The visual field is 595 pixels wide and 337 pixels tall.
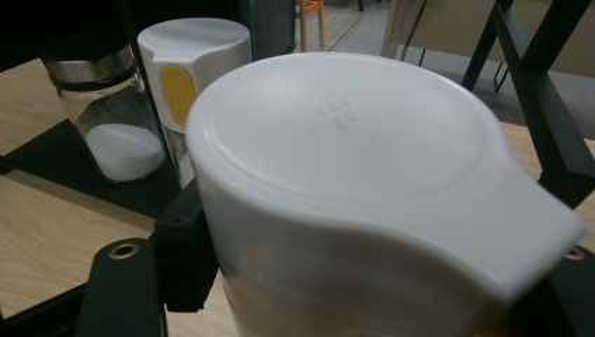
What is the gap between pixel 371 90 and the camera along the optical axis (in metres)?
0.06

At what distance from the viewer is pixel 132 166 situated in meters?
0.25

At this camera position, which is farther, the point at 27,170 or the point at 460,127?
the point at 27,170

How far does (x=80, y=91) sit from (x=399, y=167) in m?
0.23

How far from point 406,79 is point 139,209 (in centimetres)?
23.0

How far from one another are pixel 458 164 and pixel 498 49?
4.896 feet

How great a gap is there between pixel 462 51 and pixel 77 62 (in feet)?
4.68

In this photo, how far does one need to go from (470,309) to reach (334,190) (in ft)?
0.09

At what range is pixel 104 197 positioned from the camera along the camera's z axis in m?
0.24

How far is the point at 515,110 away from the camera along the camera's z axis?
5.282 feet

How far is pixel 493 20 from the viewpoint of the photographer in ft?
0.75

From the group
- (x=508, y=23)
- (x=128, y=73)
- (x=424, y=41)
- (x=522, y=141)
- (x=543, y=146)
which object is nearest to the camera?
(x=543, y=146)

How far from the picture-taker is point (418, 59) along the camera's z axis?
6.426ft

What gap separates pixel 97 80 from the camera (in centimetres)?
20.2

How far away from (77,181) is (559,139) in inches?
12.50

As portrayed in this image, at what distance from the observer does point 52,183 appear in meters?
0.28

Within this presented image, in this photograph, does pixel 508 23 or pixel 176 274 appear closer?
pixel 176 274

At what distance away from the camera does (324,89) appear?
62 mm

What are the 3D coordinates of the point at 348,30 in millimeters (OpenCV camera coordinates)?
(424, -1117, 2440)

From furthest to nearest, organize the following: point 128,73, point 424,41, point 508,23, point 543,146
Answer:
1. point 424,41
2. point 128,73
3. point 508,23
4. point 543,146

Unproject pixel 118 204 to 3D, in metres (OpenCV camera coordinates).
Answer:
(-0.142, 0.028, 0.242)

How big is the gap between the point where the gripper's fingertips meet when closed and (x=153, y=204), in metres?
0.18

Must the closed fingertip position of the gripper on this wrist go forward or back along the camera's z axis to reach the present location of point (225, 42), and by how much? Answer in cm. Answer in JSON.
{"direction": "forward", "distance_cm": 4.4}

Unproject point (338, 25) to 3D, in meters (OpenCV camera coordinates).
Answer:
(0.355, -1.186, 2.514)

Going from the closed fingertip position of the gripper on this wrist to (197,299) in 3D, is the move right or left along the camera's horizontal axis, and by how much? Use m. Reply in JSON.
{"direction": "left", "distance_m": 0.033}

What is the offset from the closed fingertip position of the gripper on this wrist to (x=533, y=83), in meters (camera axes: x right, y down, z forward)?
(0.096, -0.046, 0.022)
